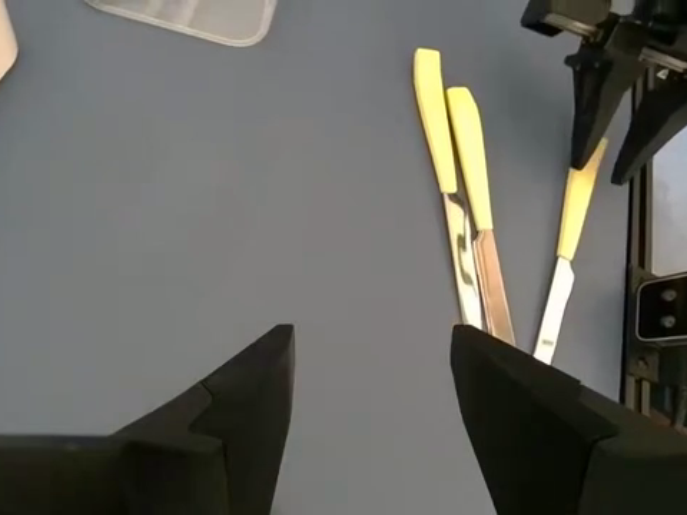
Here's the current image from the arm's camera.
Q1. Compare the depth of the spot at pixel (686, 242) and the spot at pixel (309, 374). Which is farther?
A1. the spot at pixel (686, 242)

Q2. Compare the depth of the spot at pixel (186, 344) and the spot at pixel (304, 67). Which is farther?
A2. the spot at pixel (304, 67)

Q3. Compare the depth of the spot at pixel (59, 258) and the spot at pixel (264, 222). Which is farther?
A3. the spot at pixel (264, 222)

